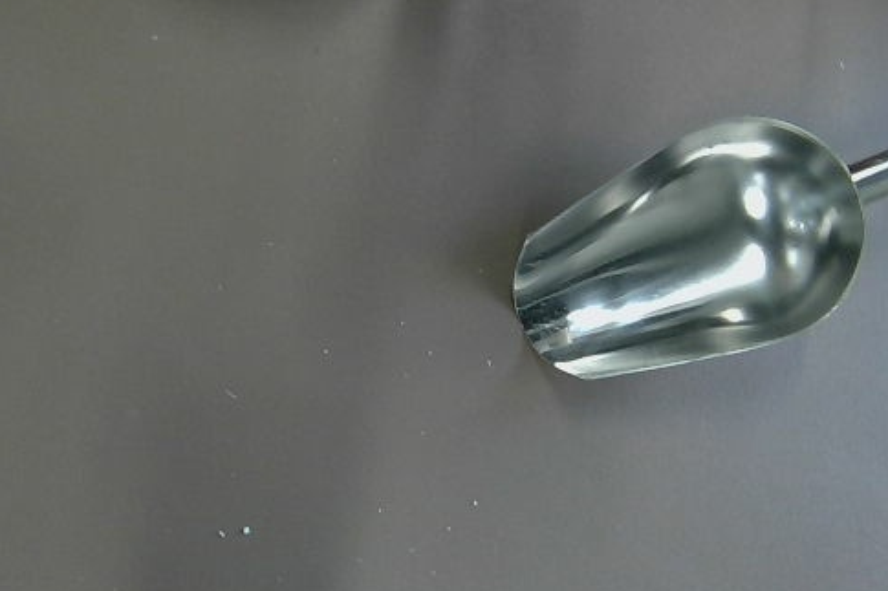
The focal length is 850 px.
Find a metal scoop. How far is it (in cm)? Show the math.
Pixel: (707, 253)
Endpoints: (725, 122), (809, 324)
Size in pixels = √((809 − 725)² + (324 − 122)²) = 219 px
Real size ≈ 9.4 cm
Distance = focal length × real size / size in pixels = 850 × 9.4 / 219 = 36.5 cm
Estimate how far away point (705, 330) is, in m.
0.368
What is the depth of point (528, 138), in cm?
40.6
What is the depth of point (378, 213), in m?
0.399
